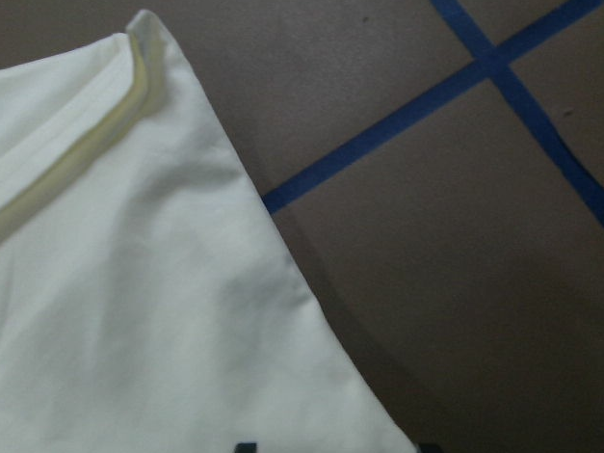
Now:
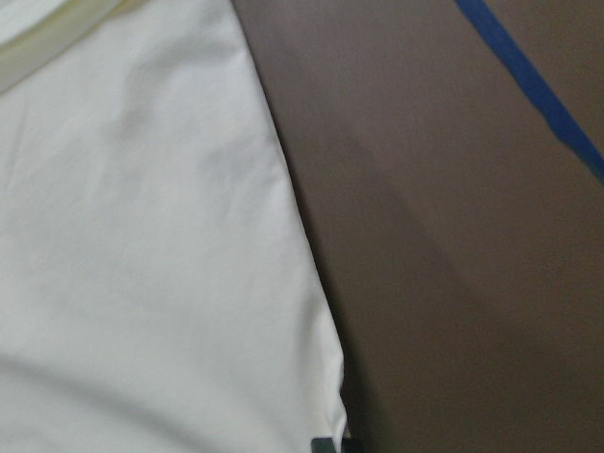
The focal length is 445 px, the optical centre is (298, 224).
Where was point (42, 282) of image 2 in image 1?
out of view
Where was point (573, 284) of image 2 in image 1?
out of view
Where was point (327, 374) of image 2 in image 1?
out of view
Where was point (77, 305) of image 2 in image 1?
out of view
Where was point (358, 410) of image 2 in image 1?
out of view
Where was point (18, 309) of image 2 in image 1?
out of view
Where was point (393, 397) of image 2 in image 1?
out of view
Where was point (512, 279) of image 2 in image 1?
out of view
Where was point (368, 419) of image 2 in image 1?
out of view
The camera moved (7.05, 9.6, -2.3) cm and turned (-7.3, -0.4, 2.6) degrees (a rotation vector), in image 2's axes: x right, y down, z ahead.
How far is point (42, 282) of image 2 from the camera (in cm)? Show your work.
Match in image 1: out of view, so can't triangulate
Depth by eye ~ 23.5 cm
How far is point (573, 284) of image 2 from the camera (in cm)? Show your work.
Match in image 1: out of view, so can't triangulate
Depth by eye ~ 18.8 cm
